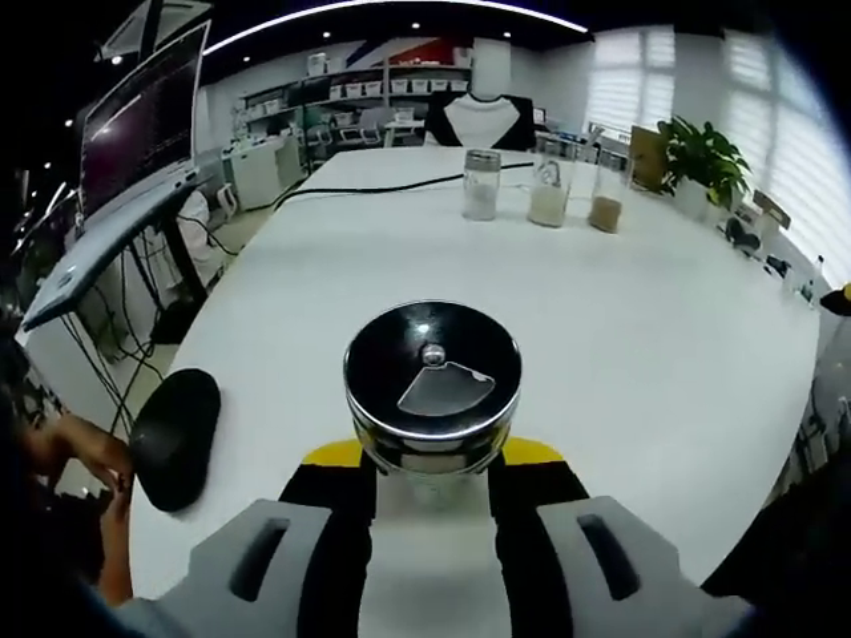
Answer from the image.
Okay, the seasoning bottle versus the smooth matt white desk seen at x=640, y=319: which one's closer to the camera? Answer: the seasoning bottle
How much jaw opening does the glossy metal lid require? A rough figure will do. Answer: 5 centimeters
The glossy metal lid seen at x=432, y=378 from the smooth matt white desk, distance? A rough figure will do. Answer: 23 centimeters
